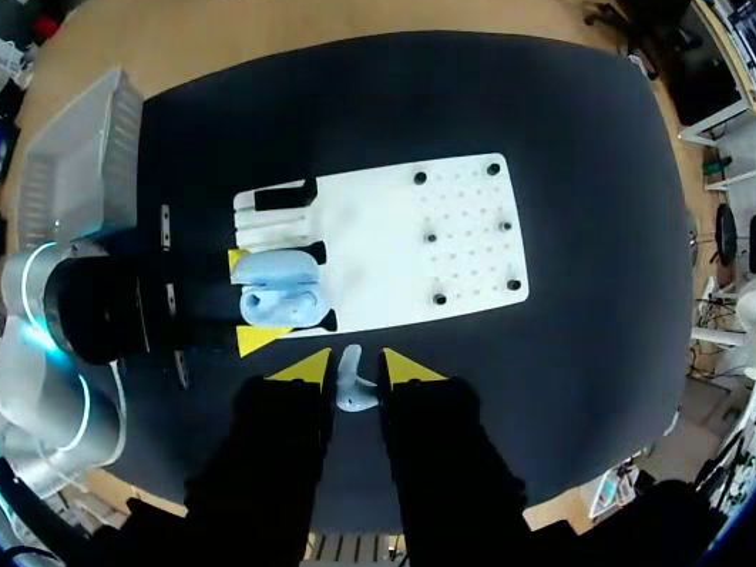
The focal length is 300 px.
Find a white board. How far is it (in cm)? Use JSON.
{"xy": [375, 218], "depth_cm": 29.5}
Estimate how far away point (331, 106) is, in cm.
31.1
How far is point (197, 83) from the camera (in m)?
0.327
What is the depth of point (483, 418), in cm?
27.9
